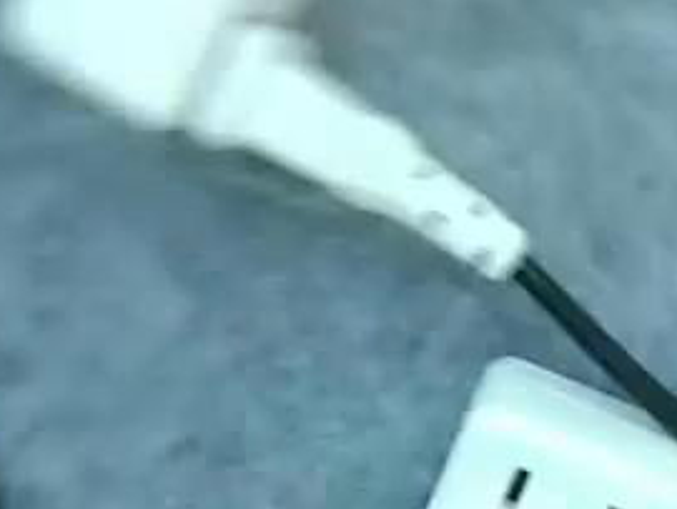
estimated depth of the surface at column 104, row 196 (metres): 0.164
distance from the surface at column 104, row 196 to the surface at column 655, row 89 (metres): 0.077
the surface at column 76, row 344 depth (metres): 0.170
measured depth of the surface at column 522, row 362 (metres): 0.152
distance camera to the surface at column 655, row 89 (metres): 0.145
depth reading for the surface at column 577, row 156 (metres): 0.148
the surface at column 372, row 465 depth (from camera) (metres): 0.163
